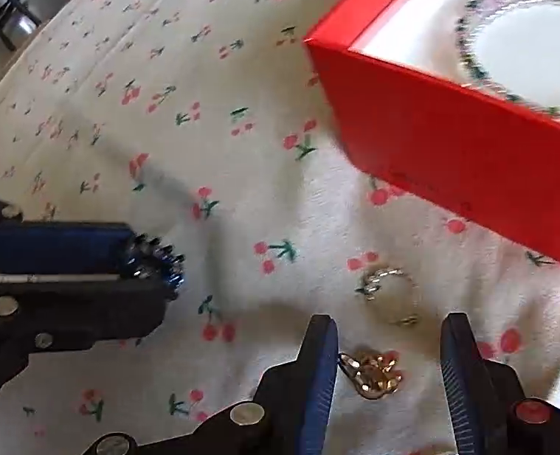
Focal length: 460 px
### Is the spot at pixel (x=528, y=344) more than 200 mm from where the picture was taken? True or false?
False

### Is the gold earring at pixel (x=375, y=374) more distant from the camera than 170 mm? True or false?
False

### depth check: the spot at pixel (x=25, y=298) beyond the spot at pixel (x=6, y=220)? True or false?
False

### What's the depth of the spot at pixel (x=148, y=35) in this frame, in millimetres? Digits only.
252

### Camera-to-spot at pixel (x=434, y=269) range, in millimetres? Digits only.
125

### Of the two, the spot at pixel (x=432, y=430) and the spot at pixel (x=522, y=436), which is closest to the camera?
spot at pixel (x=522, y=436)

